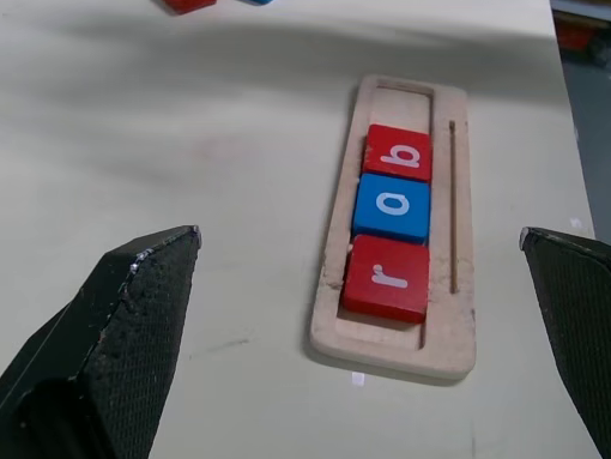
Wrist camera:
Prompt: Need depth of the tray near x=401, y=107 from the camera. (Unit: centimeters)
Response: 26.3 cm

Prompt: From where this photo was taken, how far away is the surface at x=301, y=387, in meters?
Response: 0.169 m

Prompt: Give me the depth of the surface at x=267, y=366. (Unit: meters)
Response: 0.174 m

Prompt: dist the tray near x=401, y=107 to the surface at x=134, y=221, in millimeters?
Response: 154 mm

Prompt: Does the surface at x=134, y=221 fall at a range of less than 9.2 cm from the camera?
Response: nope

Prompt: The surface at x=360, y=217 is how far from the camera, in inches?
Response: 7.9 in

